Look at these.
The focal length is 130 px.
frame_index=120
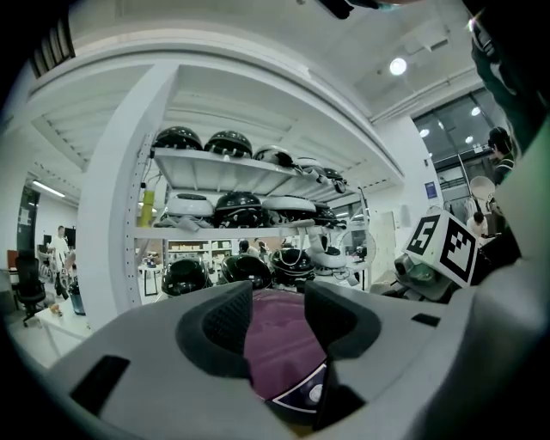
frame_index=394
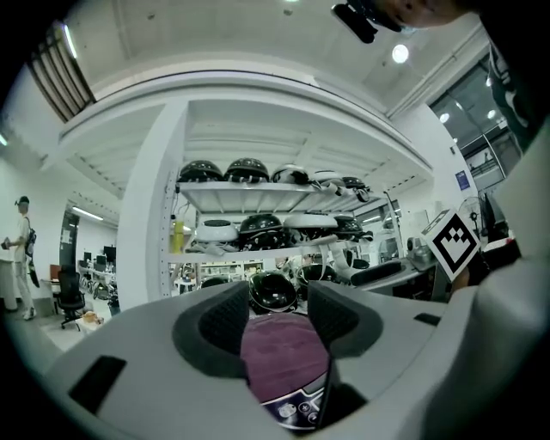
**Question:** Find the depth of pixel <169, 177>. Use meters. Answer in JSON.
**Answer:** {"result_m": 0.66}

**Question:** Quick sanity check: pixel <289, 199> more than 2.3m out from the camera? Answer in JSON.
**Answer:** {"result": false}

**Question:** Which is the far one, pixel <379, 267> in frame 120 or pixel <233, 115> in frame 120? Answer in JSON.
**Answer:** {"result": "pixel <379, 267> in frame 120"}

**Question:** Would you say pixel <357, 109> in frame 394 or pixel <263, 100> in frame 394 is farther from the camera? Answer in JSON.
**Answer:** {"result": "pixel <357, 109> in frame 394"}

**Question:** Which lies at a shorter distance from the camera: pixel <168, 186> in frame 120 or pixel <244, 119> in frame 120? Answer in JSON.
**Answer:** {"result": "pixel <168, 186> in frame 120"}

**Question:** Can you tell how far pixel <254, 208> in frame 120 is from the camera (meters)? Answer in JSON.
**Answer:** {"result_m": 0.73}

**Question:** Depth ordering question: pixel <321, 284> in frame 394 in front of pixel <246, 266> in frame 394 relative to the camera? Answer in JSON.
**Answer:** {"result": true}

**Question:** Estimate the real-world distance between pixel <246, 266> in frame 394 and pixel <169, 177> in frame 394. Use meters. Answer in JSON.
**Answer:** {"result_m": 4.96}

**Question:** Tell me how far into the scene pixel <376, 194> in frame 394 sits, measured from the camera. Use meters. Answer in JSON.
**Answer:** {"result_m": 1.09}

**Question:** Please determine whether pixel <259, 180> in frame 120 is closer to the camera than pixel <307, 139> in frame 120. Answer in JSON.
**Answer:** {"result": true}

